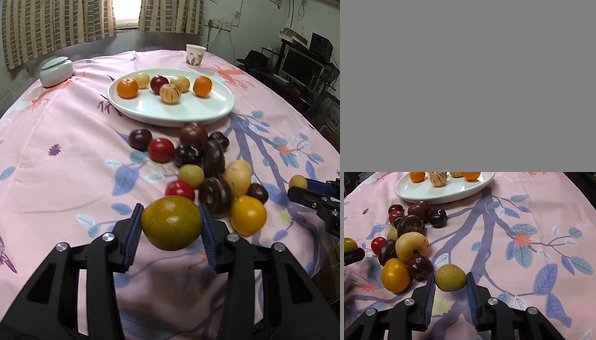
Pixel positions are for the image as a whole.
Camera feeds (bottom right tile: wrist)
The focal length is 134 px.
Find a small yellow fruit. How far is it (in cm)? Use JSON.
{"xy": [450, 278], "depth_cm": 10.7}
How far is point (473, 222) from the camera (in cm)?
21.4
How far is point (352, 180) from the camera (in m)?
1.25
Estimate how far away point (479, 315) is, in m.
0.07
